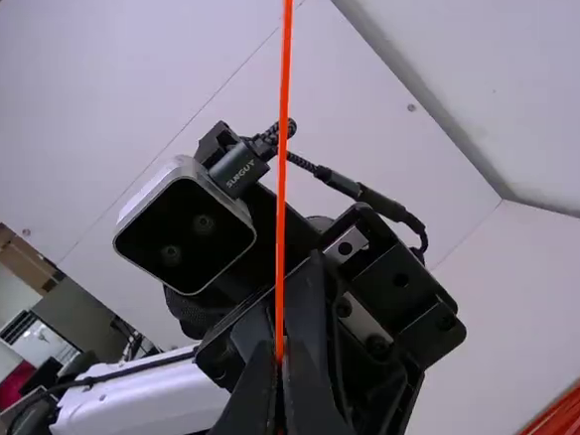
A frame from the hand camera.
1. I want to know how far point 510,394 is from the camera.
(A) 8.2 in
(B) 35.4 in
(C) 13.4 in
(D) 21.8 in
(D)
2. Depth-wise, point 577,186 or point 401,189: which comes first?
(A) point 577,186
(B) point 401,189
(A)
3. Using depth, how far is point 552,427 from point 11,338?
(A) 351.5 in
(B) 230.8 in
(B)
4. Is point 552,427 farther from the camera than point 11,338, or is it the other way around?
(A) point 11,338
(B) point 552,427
(A)
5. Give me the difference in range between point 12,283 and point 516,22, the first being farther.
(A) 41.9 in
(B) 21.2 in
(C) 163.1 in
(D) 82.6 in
(C)
